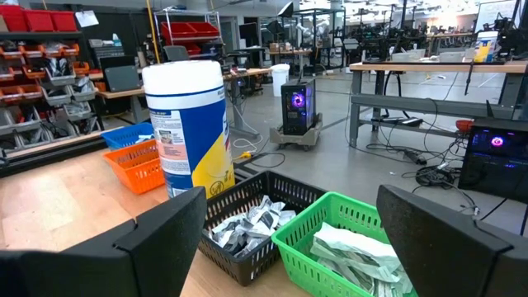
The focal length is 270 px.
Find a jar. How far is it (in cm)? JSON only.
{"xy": [189, 124], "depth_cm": 34.9}
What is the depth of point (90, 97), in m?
1.83
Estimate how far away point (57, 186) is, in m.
0.51
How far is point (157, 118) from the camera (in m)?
0.35
